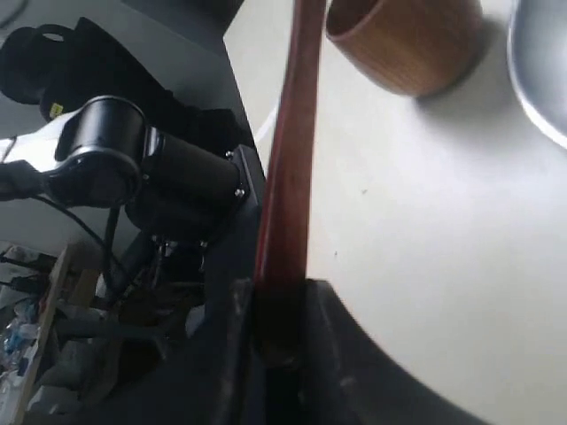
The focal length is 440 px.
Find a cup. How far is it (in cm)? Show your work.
Pixel: (412, 46)
Edge pixels: (338, 48), (478, 48)
Apparent size = 478 - 338 = 140 px
True size ~ 8.0 cm
Depth = focal length * true size / apparent size = 440 * 8.0 / 140 = 25.1 cm
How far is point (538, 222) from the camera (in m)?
0.201
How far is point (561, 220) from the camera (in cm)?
19.3
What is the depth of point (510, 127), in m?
0.231
